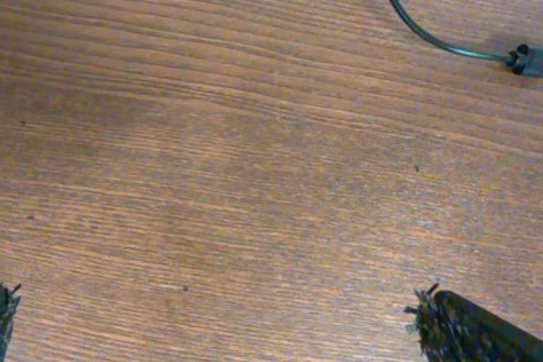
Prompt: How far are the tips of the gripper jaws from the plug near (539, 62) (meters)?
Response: 0.207 meters

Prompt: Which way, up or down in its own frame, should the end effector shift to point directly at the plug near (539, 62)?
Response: up

